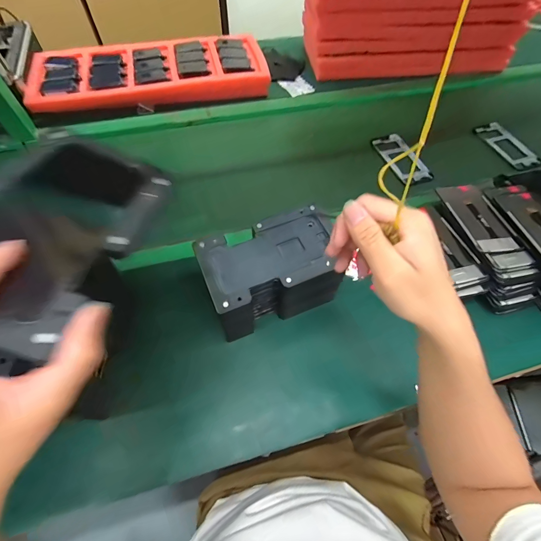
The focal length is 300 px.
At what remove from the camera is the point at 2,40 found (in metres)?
0.727

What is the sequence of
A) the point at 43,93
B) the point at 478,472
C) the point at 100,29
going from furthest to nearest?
the point at 100,29 > the point at 43,93 > the point at 478,472

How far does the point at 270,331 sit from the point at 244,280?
13.2cm

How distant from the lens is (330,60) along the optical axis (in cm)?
76.5

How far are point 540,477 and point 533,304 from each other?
0.473m

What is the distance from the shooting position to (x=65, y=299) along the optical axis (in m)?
0.187

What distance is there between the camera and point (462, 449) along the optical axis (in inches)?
11.67

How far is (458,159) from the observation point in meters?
0.789

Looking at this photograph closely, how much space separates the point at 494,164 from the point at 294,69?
0.562 meters

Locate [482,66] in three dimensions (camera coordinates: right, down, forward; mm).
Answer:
(648, -623, 907)

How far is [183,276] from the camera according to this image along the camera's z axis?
0.511m

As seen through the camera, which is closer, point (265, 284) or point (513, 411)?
point (265, 284)

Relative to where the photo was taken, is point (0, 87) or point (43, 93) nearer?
point (0, 87)

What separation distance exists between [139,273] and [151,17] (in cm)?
159.6

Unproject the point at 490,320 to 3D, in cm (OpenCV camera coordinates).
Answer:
(38.2, 8.7, 51.5)

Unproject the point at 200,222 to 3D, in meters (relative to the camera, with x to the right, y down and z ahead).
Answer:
(-0.134, -0.091, 0.565)

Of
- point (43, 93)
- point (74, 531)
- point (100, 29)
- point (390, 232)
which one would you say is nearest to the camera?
point (390, 232)

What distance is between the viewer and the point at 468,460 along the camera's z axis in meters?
0.297

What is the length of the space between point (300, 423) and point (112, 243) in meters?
0.317

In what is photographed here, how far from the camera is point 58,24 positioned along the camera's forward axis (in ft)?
4.276

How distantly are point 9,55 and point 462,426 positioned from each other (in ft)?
3.624

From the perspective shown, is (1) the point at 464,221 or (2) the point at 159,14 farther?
(2) the point at 159,14

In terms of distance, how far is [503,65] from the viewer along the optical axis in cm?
83.8
